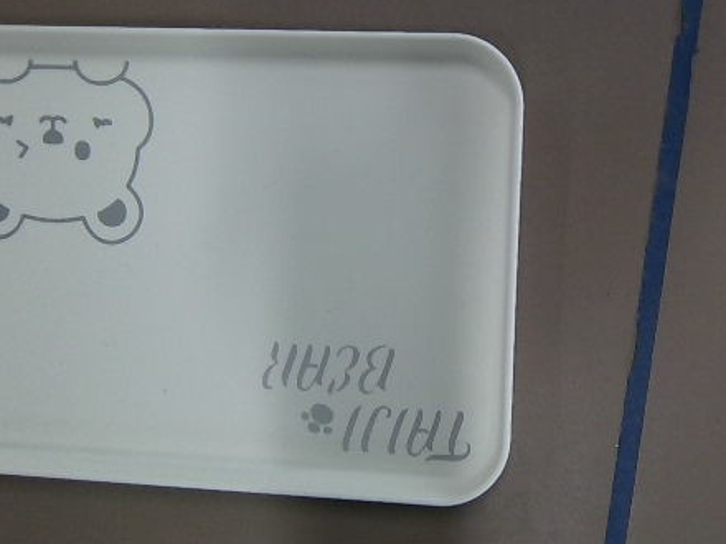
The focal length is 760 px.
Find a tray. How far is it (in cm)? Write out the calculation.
Pixel: (231, 274)
Edge pixels: (226, 488), (235, 29)
Size in pixels = sqrt((235 - 226)**2 + (488 - 29)**2) = 459 px
Physical size ~ 22.5 cm
Depth = focal length * physical size / size in pixels = 760 * 22.5 / 459 = 37.3 cm
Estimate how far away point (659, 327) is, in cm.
36.2
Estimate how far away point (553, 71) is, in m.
0.36
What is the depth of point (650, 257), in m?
0.36
